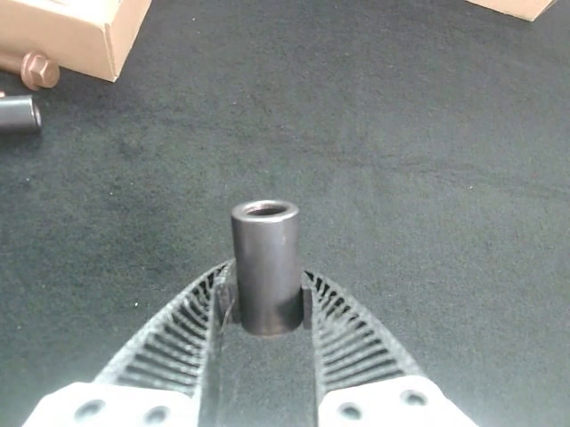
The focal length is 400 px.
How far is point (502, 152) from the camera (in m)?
0.295
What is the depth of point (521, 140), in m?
0.306
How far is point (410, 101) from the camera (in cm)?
29.2
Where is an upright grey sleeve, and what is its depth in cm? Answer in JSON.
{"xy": [264, 262], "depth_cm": 11.0}
